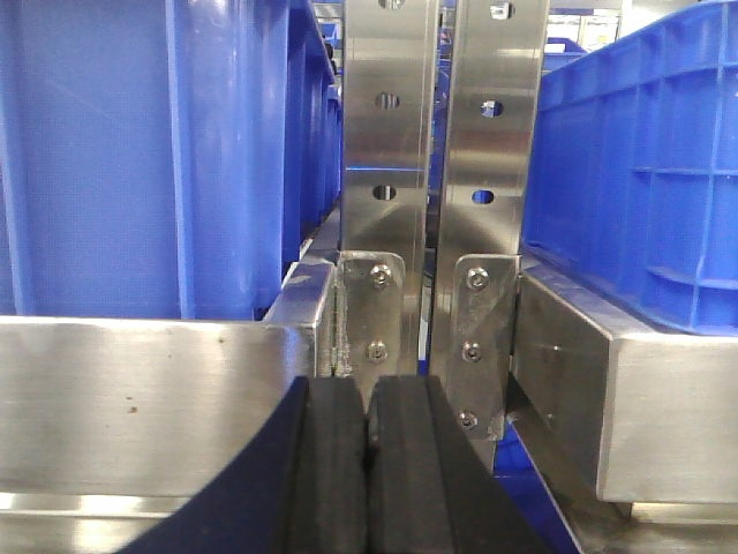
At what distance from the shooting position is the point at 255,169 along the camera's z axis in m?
0.251

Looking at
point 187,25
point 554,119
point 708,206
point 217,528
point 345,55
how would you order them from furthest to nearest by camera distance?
point 554,119, point 345,55, point 708,206, point 187,25, point 217,528

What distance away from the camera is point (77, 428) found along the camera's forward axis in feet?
0.727

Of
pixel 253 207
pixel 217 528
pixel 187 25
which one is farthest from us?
pixel 253 207

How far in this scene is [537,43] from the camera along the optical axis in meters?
0.305

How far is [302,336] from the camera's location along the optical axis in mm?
223

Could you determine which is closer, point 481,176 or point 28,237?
point 28,237

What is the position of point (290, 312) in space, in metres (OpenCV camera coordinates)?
(-0.026, 0.024, 0.237)

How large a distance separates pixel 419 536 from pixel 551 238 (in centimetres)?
45.5

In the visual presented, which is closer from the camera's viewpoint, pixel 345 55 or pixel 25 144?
pixel 25 144

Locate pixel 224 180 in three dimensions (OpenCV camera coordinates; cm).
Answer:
(-5.3, -3.1, 23.8)

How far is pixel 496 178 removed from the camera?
1.081ft

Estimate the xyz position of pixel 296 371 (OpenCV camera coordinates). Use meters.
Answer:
(-0.022, 0.048, 0.232)

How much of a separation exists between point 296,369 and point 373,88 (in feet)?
0.498

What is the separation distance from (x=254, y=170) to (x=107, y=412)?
11.5cm

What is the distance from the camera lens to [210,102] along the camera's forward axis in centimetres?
23.1

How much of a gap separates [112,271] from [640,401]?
0.224 m

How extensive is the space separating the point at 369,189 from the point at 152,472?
0.578ft

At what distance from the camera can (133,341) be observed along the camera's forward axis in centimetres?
21.9

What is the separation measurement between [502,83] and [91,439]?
0.868 feet

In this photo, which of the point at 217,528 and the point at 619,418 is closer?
the point at 217,528

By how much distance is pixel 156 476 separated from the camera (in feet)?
0.737

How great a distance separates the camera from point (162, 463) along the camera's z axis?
22.4 centimetres
